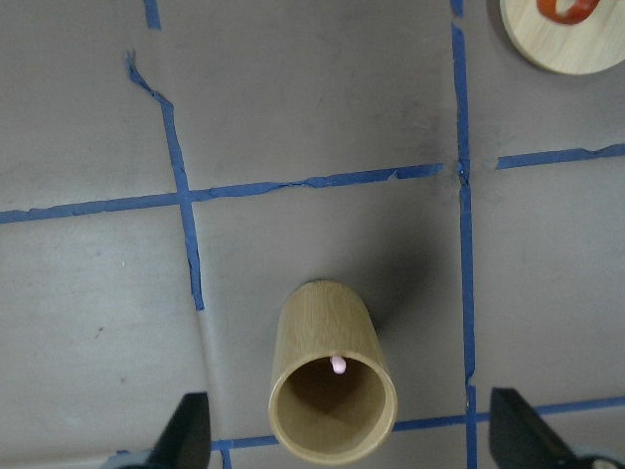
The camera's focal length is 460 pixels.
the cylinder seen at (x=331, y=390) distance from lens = 0.373 m
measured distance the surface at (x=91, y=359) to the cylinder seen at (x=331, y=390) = 0.222 m
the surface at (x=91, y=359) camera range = 0.420 m
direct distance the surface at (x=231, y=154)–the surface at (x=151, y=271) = 0.125 m
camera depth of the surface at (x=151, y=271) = 0.402 m
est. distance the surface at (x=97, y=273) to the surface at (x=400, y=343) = 0.276 m
